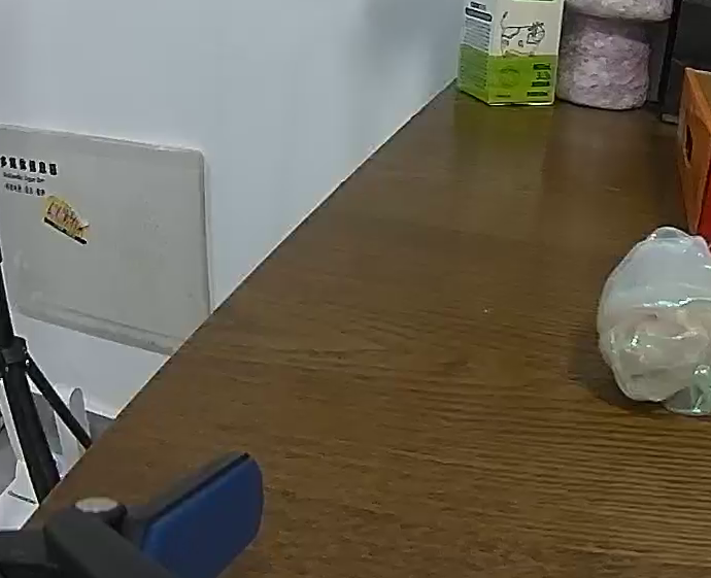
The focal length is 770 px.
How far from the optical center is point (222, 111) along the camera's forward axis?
993mm

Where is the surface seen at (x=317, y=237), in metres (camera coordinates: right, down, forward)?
(-0.021, -0.028, 0.419)

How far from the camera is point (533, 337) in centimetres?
33.0

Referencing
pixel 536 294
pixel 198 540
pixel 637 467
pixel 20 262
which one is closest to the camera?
pixel 198 540

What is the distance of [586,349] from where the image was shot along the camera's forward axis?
321 mm

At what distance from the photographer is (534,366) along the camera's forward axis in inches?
12.19

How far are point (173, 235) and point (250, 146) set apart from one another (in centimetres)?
18.8

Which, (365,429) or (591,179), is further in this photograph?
(591,179)

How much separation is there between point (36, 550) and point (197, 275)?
1030mm

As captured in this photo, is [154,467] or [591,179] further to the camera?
[591,179]

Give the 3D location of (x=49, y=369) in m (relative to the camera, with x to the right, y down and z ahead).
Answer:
(-0.560, 0.144, 1.316)

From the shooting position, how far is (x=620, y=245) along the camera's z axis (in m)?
0.421

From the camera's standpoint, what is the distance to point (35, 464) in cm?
86.0

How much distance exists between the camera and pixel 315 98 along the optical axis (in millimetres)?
940

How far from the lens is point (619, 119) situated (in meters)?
0.680

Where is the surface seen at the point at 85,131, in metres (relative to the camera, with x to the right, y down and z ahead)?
(-0.410, -0.227, 1.083)

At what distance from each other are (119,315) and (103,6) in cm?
47.3

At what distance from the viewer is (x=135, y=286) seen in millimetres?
1153

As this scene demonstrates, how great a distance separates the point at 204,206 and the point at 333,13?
330 millimetres

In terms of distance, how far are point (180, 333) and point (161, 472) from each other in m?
0.932

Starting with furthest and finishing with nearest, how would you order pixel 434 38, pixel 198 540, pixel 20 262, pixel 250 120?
pixel 20 262 → pixel 250 120 → pixel 434 38 → pixel 198 540

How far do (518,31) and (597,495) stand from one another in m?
0.528

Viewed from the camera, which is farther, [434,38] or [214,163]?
[214,163]
